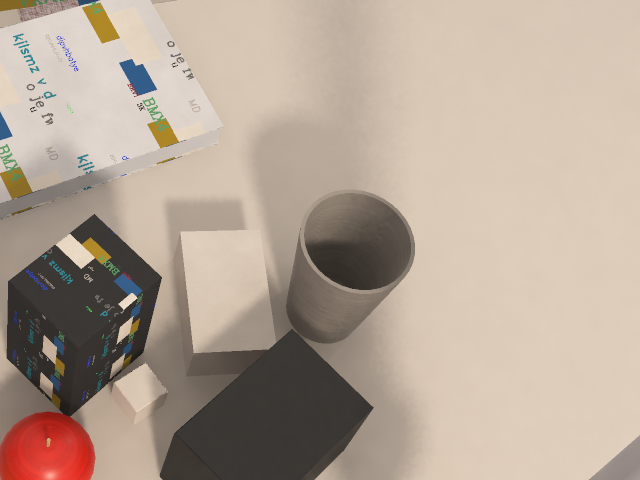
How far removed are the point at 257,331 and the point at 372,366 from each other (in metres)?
0.108

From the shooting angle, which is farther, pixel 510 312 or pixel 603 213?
pixel 603 213

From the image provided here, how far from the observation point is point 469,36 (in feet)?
3.856

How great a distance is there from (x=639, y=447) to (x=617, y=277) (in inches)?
21.16

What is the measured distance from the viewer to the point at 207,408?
846 mm

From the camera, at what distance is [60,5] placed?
2.042 metres

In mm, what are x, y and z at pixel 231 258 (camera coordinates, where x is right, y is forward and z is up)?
(-67, 958, -14)

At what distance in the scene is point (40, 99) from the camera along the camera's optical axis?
1.010 meters

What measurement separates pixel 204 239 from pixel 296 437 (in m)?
0.187

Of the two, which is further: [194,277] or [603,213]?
[603,213]

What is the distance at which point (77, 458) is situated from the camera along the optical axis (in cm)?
84.7

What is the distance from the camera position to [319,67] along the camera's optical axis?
1119mm

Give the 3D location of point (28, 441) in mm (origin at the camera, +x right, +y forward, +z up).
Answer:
(-193, 841, -134)

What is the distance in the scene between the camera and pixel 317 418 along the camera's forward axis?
2.823 ft

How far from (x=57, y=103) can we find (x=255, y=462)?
0.352m

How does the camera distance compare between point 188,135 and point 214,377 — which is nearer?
point 214,377

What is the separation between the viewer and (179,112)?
1.033 metres
